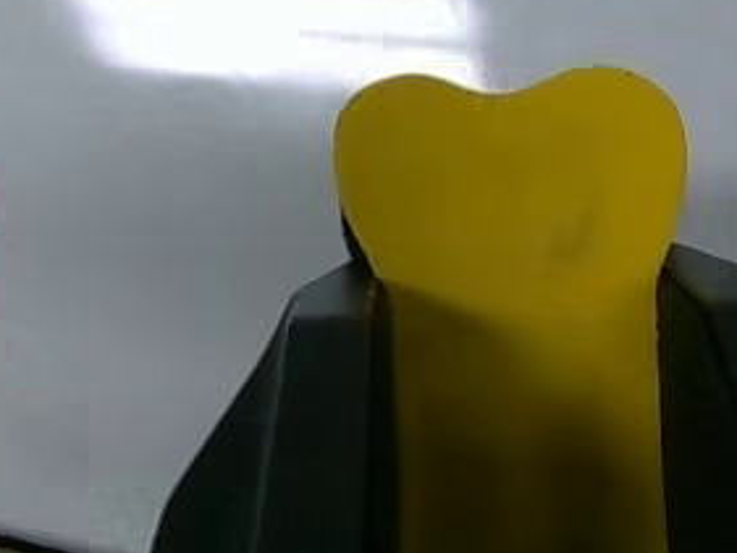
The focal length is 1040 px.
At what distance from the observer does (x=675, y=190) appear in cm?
9.1

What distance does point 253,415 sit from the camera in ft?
0.248

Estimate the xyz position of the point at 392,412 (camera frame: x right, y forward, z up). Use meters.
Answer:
(0.002, 0.088, -0.011)

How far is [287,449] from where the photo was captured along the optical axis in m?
0.070

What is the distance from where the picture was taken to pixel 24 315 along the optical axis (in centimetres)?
19.6

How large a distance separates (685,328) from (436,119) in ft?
0.091

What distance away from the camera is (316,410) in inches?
2.89

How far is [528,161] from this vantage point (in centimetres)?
9.1

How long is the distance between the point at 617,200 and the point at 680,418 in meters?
0.020

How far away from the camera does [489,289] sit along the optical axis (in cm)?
9.1

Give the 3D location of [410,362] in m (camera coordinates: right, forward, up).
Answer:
(0.004, 0.091, -0.007)

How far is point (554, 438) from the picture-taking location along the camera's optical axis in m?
0.091

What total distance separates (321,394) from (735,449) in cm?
2.9

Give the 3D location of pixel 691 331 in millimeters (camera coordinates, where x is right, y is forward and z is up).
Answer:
(26, 82, -4)

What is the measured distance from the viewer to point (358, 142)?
0.301 ft

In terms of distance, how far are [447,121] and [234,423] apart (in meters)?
0.033

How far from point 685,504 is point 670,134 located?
0.032 meters
